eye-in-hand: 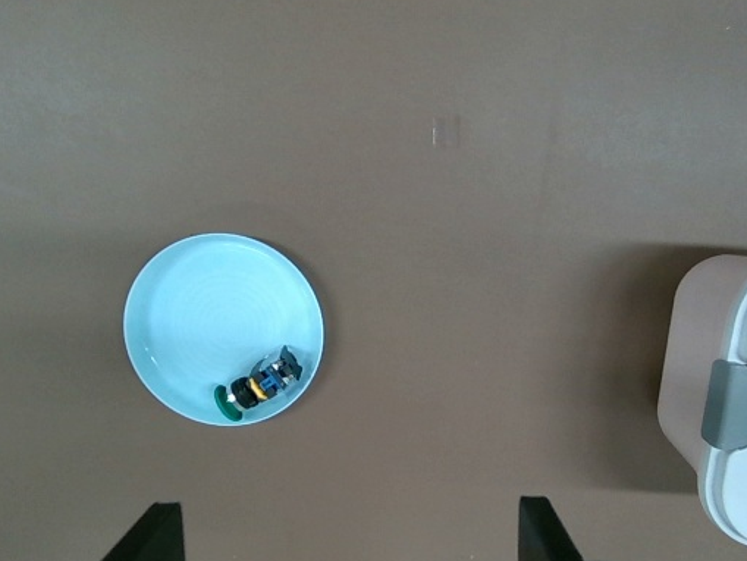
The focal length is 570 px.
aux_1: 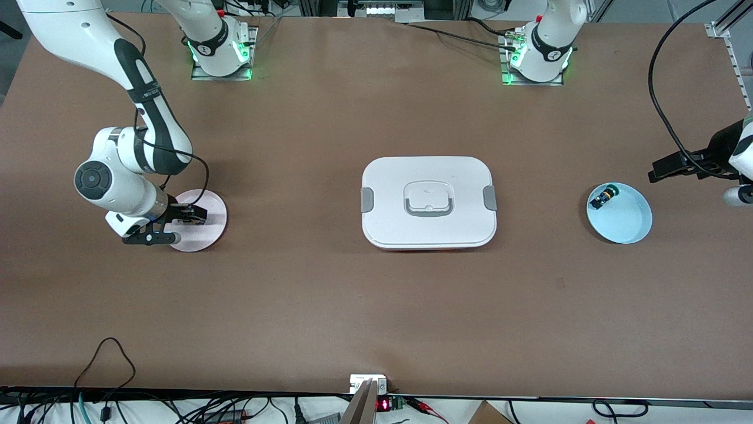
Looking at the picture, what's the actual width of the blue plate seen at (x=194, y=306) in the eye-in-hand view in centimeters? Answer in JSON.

{"result_cm": 18.7}

